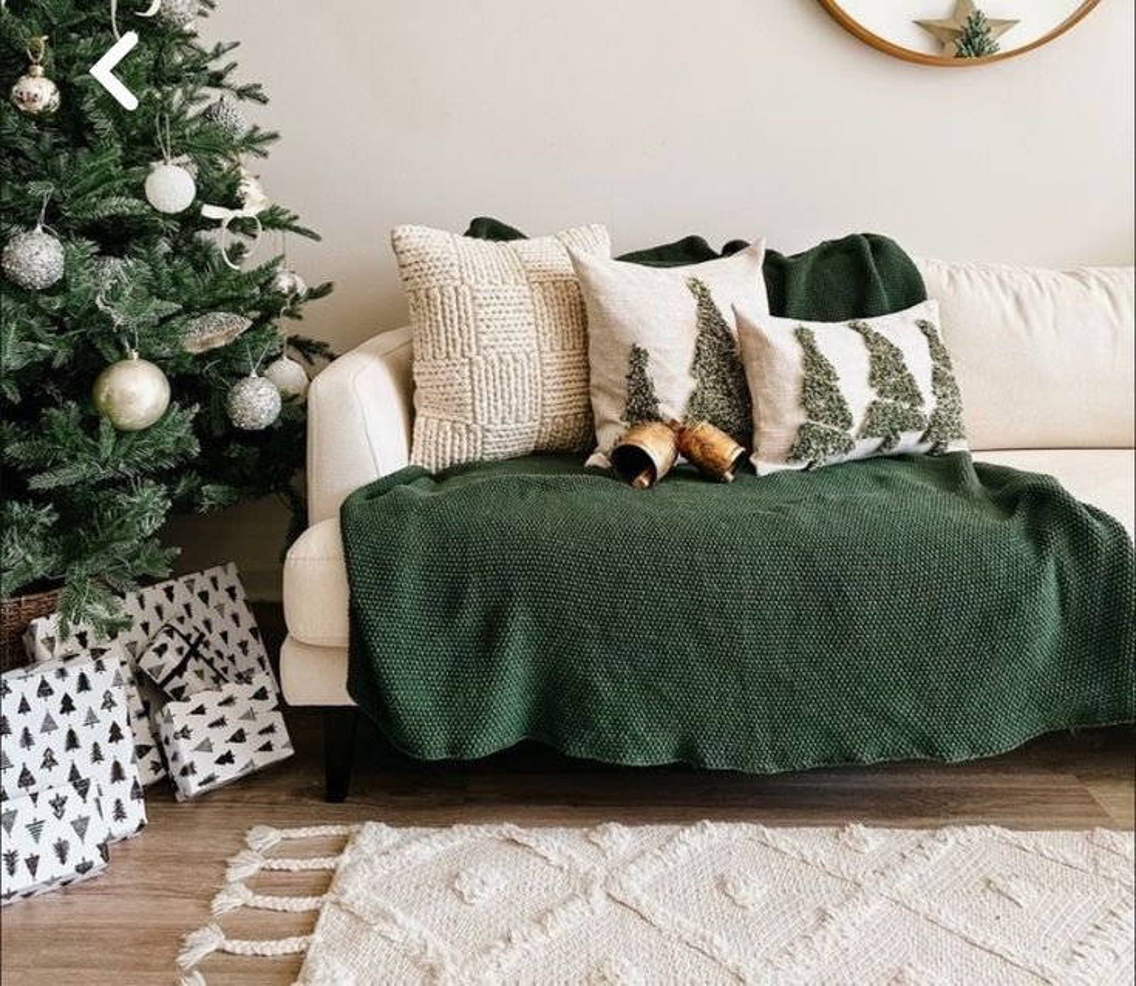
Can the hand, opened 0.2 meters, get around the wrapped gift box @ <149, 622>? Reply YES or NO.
NO.

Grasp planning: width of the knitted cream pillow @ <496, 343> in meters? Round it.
0.5 meters.

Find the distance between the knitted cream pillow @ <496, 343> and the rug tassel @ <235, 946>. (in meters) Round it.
1.4 meters.

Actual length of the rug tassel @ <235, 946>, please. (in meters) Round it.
0.2 meters.

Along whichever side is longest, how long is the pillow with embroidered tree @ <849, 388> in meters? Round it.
0.4 meters.

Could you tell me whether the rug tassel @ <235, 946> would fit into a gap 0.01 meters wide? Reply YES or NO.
NO.

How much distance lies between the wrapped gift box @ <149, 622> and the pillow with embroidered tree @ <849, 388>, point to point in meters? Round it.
1.5 meters.

